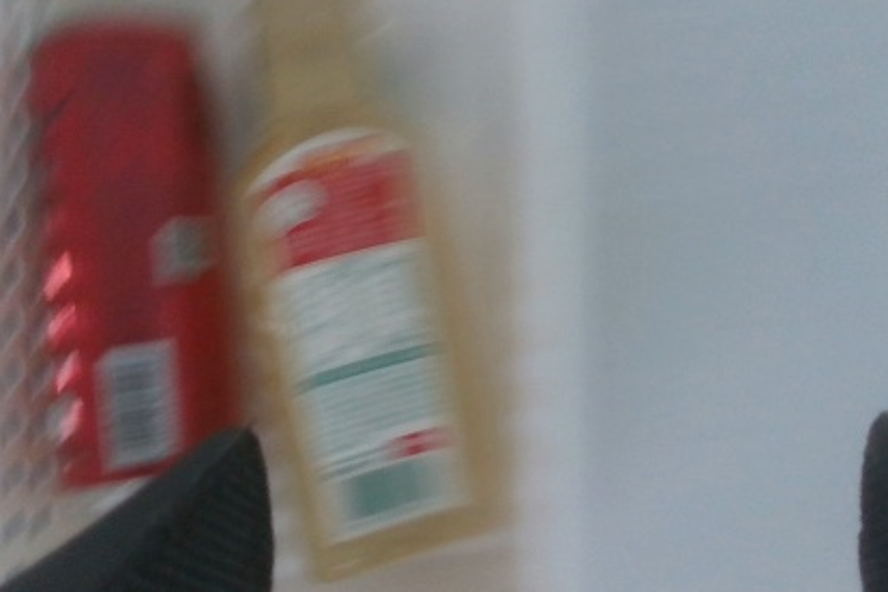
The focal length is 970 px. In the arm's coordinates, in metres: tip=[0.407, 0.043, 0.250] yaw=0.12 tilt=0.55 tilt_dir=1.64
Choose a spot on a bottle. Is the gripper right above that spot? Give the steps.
Bottle: pixel (361, 329)
Where the gripper would land: (534, 434)
Error right in the picture ≈ -0.049 m
Error up in the picture ≈ 0.034 m
Picture right, in the arm's axes = (cos(yaw), sin(yaw)) = (cos(0.12), sin(0.12)) = (0.993, 0.120)
Picture up, in the arm's axes = (-sin(yaw), cos(yaw)) = (-0.120, 0.993)
Move = error right · picture right + error up · picture up = -0.049 · (0.993, 0.120) + 0.034 · (-0.120, 0.993) = (-0.053, 0.028) m
Goal = tip + move = (0.407, 0.043) + (-0.053, 0.028) = (0.354, 0.071) m
Distance to move = √((-0.053)² + 0.028²) = 0.060 m
Lined up (within 0.02 m)? 0.060 ≥ 0.02, so no
